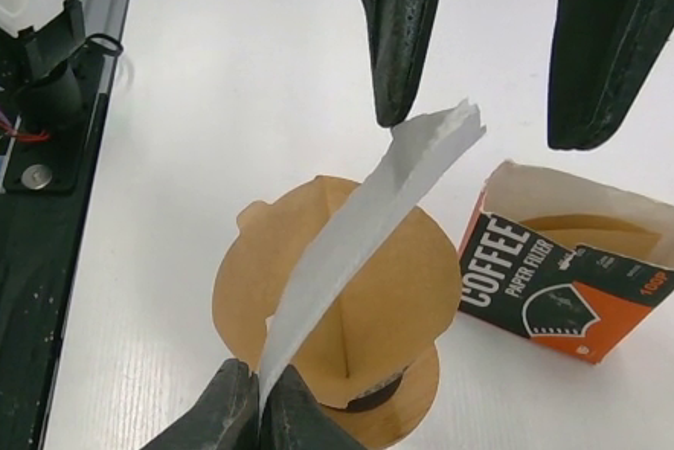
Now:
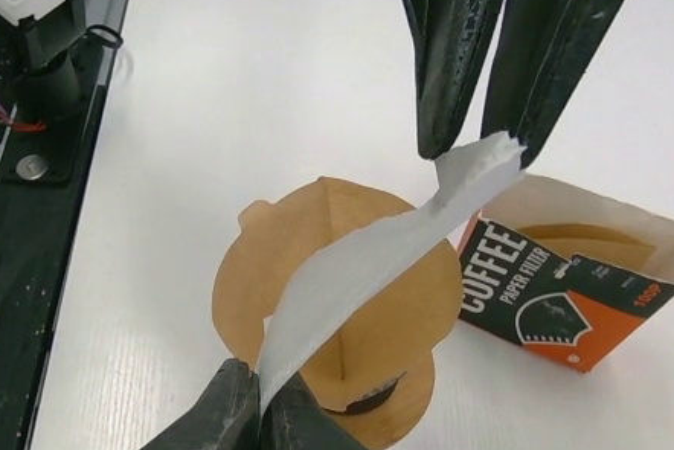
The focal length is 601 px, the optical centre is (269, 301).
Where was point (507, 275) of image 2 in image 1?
[511, 268]
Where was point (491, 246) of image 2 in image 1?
[494, 239]
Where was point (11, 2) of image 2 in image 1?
[10, 14]
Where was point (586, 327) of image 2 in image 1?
[593, 317]
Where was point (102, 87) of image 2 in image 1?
[104, 95]
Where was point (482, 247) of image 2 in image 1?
[485, 241]
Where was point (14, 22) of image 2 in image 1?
[14, 33]
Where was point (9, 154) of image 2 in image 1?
[14, 165]
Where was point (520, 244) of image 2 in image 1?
[523, 237]
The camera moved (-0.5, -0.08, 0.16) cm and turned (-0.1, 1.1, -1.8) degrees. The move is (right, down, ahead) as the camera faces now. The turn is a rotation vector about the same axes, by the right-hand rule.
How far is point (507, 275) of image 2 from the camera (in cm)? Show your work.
Same point in image 1: (511, 268)
Lens distortion: small
With the camera's turn undone = (511, 268) rotated by (0.1, -1.1, 1.8) degrees = (499, 275)
Disparity in x = 499 - 507 = -8 px, too small to triangulate
Depth ≈ 43.4 cm
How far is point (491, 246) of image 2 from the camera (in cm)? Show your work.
Same point in image 1: (494, 239)
Lens distortion: small
With the camera's turn undone = (494, 239) rotated by (0.1, -1.1, 1.8) degrees = (483, 245)
Disparity in x = 483 - 491 = -8 px, too small to triangulate
Depth ≈ 41.5 cm
